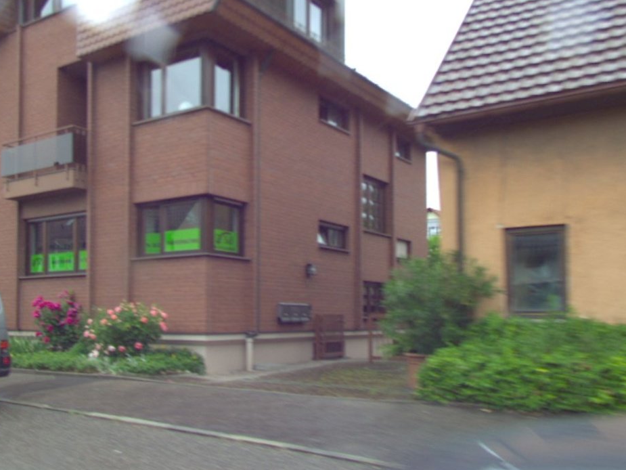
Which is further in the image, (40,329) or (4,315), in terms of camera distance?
(40,329)

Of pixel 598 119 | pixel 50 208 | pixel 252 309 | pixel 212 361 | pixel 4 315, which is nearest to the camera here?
pixel 4 315

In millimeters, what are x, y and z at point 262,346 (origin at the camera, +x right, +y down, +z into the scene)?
(-1078, 2306, 14283)

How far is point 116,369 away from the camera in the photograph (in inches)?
451

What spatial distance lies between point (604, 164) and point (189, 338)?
7.51 meters

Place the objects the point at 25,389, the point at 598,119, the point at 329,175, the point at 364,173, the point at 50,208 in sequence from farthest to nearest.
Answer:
the point at 364,173, the point at 329,175, the point at 50,208, the point at 25,389, the point at 598,119

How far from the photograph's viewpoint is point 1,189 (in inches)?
636

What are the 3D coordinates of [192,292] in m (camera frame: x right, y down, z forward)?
(-2.32, 1.07, 12.76)

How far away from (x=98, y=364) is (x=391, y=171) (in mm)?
11228

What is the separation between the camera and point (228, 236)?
1374 centimetres

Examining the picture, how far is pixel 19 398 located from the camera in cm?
960

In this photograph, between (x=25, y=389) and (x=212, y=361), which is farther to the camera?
(x=212, y=361)

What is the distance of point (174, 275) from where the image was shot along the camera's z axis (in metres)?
13.0

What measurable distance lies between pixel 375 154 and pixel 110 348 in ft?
33.5

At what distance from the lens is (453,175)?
34.1 ft

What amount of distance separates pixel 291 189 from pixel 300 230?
3.10ft

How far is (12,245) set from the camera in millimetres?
15767

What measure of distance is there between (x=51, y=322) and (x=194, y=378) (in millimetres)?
3918

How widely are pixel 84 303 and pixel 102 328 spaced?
2.11m

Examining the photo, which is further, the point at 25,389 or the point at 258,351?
the point at 258,351

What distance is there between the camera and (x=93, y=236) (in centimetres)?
1712

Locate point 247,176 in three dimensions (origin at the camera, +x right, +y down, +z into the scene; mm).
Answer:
(-1370, -1165, 13925)

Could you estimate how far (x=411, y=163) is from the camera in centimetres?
2164
